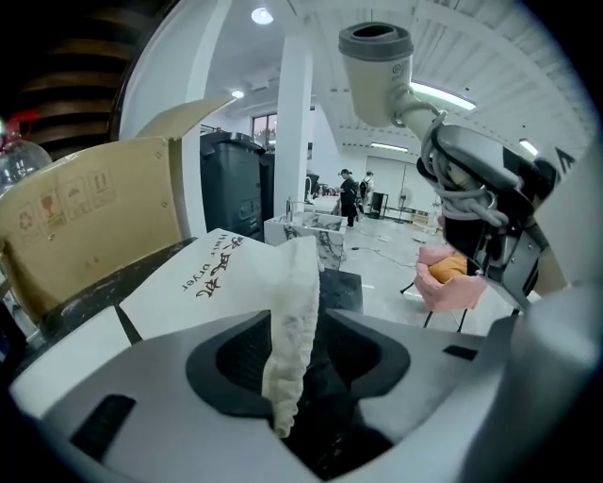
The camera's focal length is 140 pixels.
The additional distance from the camera to the point at <324, 135>, beyond the point at <432, 241>, is 1.55 meters.
The point at <275, 208> lies at roughly 1.31 meters from the camera.
In this image, the depth of the point at <317, 225> is roughly 1.13 meters.
For the point at <205, 191> versus the point at <410, 258>, the deeper object is the point at <410, 258>.
The point at <265, 116> lies at roughly 4.90 meters from the camera.
